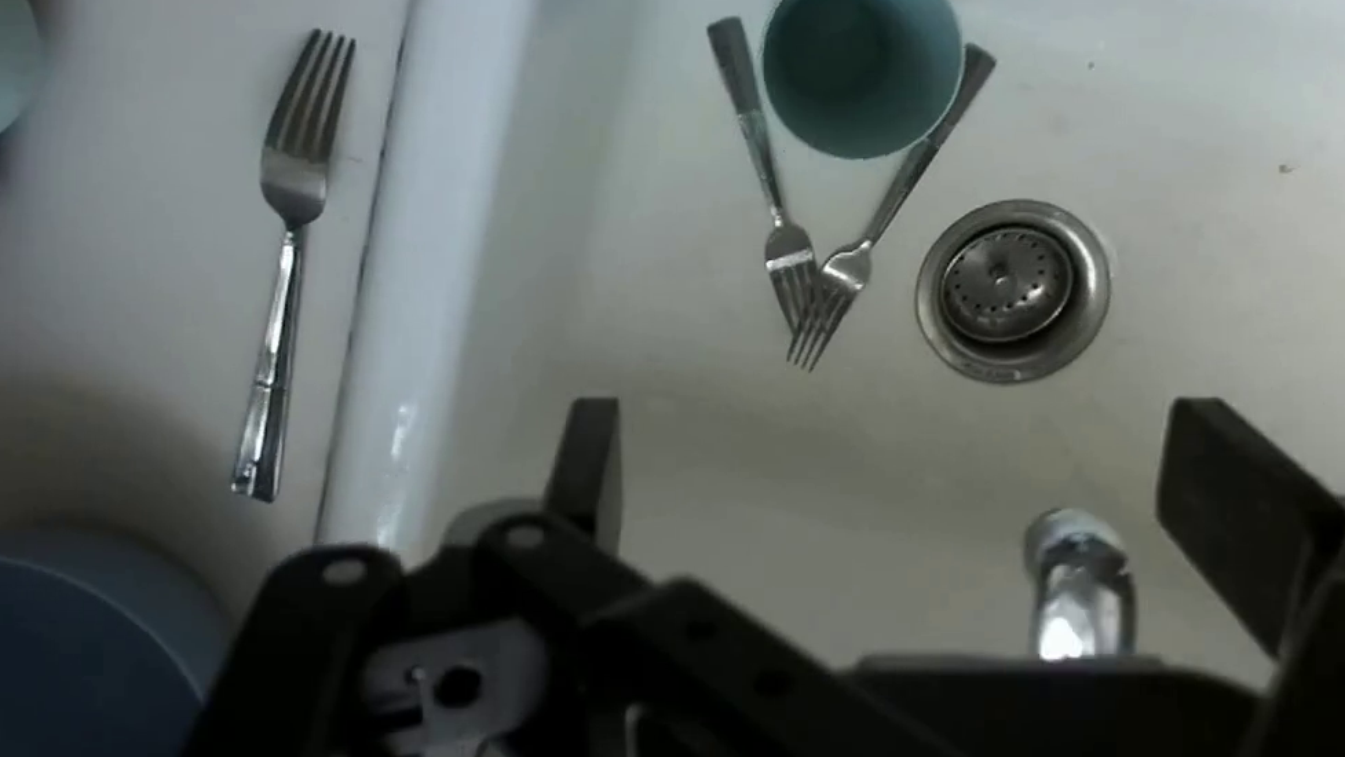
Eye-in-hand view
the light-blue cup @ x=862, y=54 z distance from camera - 53.5 cm
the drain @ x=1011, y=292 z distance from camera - 61.6 cm
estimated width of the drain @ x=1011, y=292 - 11.6 cm
